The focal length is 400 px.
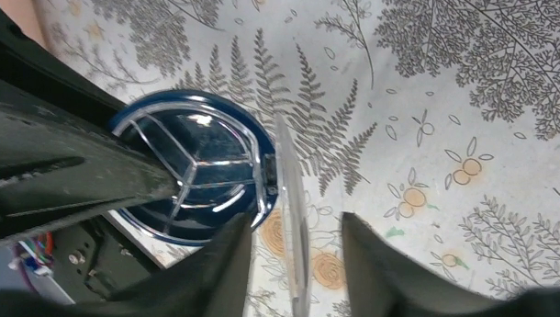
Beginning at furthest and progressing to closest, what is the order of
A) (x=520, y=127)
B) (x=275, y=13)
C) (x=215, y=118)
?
1. (x=275, y=13)
2. (x=520, y=127)
3. (x=215, y=118)

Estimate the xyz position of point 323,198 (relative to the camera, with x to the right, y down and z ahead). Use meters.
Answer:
(0.029, 0.026, 0.262)

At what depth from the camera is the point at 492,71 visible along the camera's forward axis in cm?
19.8

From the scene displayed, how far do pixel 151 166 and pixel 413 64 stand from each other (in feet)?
0.49

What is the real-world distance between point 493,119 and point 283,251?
0.16 m

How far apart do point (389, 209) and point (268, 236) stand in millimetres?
95

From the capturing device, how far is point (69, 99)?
166 mm

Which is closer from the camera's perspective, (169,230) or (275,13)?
(169,230)

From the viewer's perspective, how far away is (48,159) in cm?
14.5

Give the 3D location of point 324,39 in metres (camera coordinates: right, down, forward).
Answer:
(0.027, -0.071, 0.238)

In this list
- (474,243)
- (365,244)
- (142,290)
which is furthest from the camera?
(474,243)

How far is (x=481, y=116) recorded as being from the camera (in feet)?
0.67

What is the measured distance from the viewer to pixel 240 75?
0.27 m

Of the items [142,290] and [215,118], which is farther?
[215,118]

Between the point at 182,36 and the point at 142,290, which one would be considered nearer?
the point at 142,290

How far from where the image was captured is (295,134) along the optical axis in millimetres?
262

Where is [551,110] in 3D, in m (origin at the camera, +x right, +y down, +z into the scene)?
(0.133, -0.024, 0.188)

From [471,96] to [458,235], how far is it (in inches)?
3.12

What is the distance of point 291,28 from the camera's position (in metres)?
0.25

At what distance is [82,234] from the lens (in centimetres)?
39.4

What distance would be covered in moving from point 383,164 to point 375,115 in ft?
0.10

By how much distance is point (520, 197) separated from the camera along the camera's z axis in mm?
203

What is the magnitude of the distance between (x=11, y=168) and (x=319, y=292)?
207 millimetres
